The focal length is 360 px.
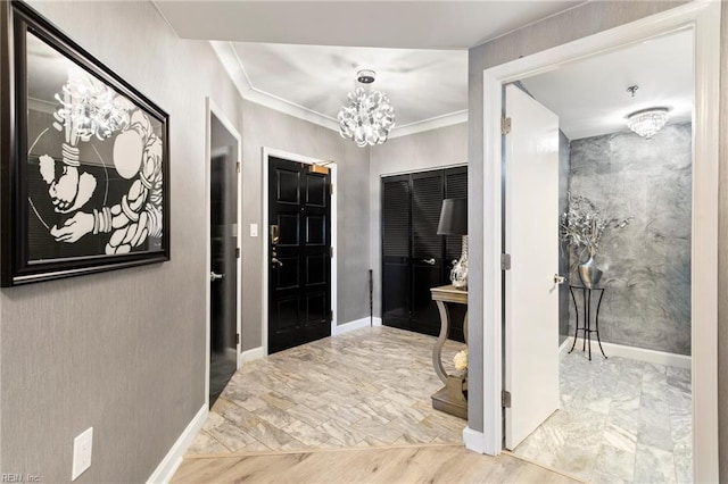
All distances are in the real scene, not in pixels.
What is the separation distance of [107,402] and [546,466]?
6.83 ft

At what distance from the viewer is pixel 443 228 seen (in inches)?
108

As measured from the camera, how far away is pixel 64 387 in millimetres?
1166

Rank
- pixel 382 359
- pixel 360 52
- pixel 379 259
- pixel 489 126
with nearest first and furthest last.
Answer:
pixel 489 126
pixel 360 52
pixel 382 359
pixel 379 259

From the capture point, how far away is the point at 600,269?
3760mm

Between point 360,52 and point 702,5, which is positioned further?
point 360,52

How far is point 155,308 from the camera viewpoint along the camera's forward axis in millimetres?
1748

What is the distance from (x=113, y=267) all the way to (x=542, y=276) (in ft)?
7.53

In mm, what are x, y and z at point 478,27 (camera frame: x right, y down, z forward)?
(583, -1093, 1852)

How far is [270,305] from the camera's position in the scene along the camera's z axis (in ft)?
12.1

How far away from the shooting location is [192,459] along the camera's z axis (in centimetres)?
198

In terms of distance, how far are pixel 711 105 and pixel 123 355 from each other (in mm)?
2507

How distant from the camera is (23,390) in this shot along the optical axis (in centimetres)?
102

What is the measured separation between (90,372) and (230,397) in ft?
5.39

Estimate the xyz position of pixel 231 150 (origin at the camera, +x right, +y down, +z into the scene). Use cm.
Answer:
(-112, -77, 306)

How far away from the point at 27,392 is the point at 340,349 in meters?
3.06

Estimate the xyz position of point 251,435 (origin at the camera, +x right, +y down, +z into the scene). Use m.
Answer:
(-0.69, 1.19, 2.23)

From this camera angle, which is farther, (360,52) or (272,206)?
(272,206)

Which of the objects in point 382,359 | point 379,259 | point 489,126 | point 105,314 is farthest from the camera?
point 379,259

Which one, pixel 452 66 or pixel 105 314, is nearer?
pixel 105 314

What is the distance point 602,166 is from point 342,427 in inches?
142

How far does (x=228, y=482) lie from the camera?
5.92ft

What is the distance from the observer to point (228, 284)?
3035 mm
